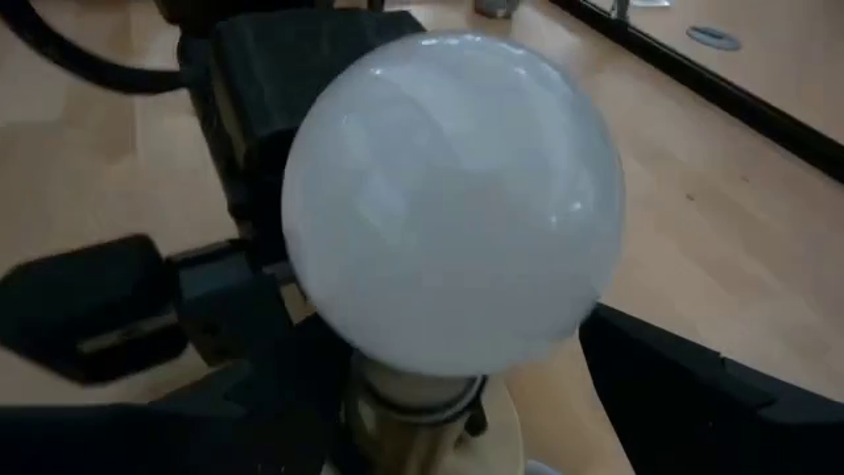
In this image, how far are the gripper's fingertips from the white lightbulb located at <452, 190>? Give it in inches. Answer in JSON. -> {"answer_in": 2.1}
